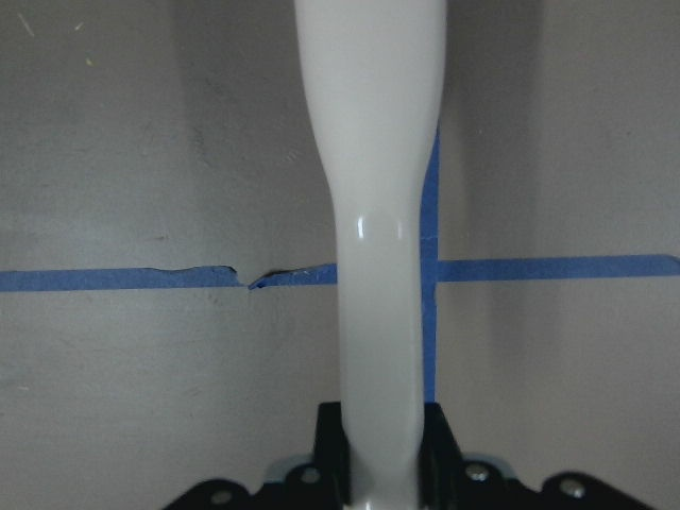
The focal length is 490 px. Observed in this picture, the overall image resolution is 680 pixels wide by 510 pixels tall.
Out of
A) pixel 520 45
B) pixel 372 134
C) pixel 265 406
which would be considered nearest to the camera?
pixel 372 134

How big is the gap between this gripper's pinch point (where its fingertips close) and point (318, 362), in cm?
7.6

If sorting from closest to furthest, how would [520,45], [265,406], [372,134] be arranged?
[372,134]
[520,45]
[265,406]

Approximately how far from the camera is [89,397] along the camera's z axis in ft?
0.80

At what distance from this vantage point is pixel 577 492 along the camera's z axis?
102mm

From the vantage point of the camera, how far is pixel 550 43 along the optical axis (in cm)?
18.6

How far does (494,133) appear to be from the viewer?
0.20m

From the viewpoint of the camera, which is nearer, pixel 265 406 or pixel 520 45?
pixel 520 45

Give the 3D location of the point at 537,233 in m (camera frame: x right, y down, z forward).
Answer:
(0.083, -0.010, 0.209)

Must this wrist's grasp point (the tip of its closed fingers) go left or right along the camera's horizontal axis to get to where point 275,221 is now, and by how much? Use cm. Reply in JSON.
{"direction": "left", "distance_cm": 4.0}

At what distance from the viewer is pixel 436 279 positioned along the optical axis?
0.713 feet

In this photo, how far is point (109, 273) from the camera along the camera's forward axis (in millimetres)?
223

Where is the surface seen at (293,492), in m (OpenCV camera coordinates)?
(-0.010, 0.052, 0.108)

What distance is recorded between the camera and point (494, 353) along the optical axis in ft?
0.74

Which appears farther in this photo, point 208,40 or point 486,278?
point 486,278

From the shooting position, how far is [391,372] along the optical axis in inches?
5.18

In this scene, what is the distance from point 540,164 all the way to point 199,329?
16.6 centimetres

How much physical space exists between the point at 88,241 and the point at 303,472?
158 mm

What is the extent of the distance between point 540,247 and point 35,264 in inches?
8.83

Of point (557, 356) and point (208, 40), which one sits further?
point (557, 356)

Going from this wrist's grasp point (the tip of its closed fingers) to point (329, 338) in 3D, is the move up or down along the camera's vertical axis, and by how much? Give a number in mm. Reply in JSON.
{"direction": "up", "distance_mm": 20}

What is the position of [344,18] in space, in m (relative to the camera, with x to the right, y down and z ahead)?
(0.001, -0.059, 0.122)

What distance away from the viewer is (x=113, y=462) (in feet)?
0.84

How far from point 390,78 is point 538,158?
0.335ft

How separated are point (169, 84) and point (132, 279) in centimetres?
8.8

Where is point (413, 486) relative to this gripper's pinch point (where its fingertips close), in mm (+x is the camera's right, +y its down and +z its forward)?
(8, 5, -25)

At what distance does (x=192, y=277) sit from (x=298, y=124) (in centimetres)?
8.3
